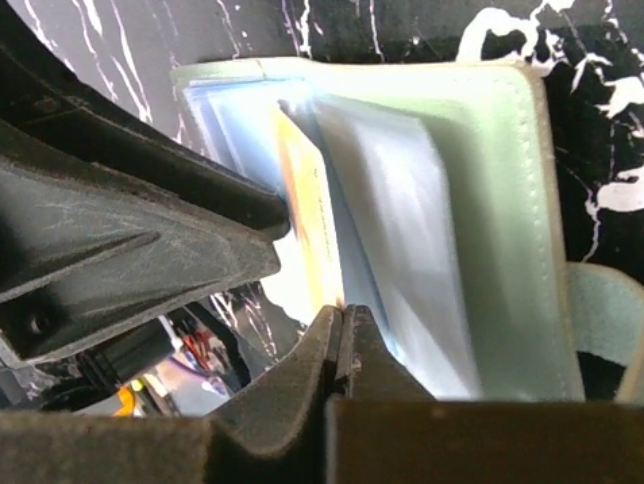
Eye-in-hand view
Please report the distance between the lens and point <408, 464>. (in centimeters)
Maybe 3.1 centimeters.
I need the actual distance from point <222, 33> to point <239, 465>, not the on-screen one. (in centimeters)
Best guess: 16.5 centimeters.
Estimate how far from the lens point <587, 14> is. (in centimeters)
Close to 8.9 centimeters.
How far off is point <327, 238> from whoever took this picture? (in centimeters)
Roughly 15.3 centimeters from the viewpoint.
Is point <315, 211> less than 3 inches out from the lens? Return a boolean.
false
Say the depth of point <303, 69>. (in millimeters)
Looks like 158 millimeters.
